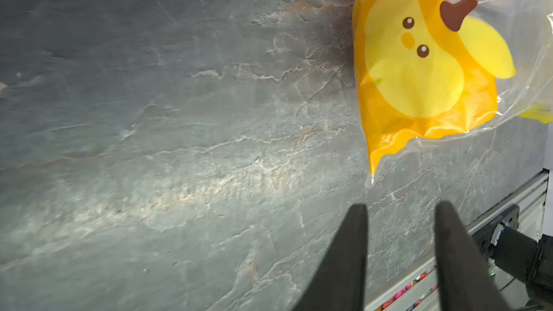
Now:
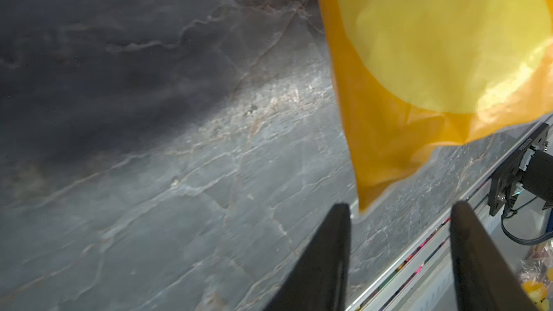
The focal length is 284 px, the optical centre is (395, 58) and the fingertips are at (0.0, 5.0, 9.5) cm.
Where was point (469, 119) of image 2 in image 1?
[427, 121]
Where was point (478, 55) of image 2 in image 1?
[429, 87]
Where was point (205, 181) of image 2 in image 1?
[271, 165]
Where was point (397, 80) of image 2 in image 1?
[392, 97]
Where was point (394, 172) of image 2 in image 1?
[386, 143]
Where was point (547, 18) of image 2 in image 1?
[461, 73]
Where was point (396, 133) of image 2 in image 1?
[389, 124]
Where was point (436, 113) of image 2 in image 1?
[410, 117]
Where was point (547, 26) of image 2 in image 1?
[462, 77]
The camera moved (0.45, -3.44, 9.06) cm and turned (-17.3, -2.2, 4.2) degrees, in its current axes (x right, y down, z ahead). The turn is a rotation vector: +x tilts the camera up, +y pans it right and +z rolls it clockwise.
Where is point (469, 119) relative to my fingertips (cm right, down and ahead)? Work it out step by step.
In image 1: (427, 121)
Lens distortion: small
Corrected for the turn = (427, 121) rotated by (17.3, 2.2, -4.2) degrees = (439, 31)
Parallax in y = 31 - 119 = -88 px
Pixels from centre = 31 - 58 = -27 px
Depth = (focal length · move down - pixels from centre · move ahead) / parallax = (284 · (-3.44) - (-27) · 9.06) / (-88) = (-976.96 - (-244.62)) / (-88) = -732.34 / (-88) = 8.3 cm
Right of the camera = (x - centre x) · depth / focal length = (469 - 395) · 8.3 / 284 = 2.2 cm
Down from the camera = (y - centre y) · depth / focal length = (119 - 58) · 8.3 / 284 = 1.8 cm
From the fingertips = (right, down, depth) - fingertips = (2.2, 1.8, 8.3) - (0.0, 5.0, 9.5) = (2.2, -3.2, -1.2) cm
If I closed now, would that point be between the fingertips? no
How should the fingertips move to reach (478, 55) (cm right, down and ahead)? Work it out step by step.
In image 1: (429, 87)
Lens distortion: small
Corrected for the turn = (429, 87) rotated by (17.3, 2.2, -4.2) degrees = (440, -3)
Parallax in y = -3 - 55 = -58 px
Pixels from centre = -3 - 58 = -61 px
Depth = (focal length · move down - pixels from centre · move ahead) / parallax = (284 · (-3.44) - (-61) · 9.06) / (-58) = (-976.96 - (-552.66)) / (-58) = -424.3 / (-58) = 7.3 cm
Right of the camera = (x - centre x) · depth / focal length = (478 - 395) · 7.3 / 284 = 2.1 cm
Down from the camera = (y - centre y) · depth / focal length = (55 - 58) · 7.3 / 284 = -0.1 cm
From the fingertips = (right, down, depth) - fingertips = (2.1, -0.1, 7.3) - (0.0, 5.0, 9.5) = (2.1, -5.1, -2.2) cm
If I closed now, would that point be between the fingertips? no
